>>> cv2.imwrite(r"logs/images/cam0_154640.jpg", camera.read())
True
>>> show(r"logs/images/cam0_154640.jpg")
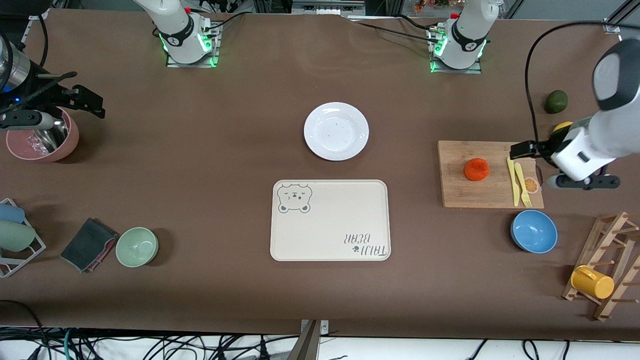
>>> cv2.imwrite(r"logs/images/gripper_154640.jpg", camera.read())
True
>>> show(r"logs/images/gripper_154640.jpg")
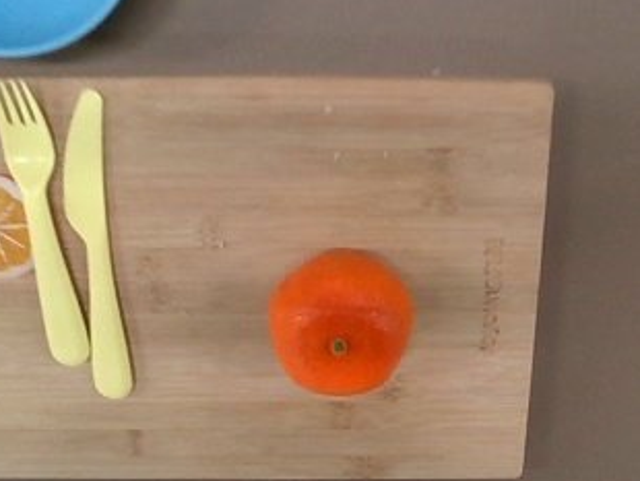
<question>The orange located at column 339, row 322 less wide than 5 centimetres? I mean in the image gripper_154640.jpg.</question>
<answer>no</answer>
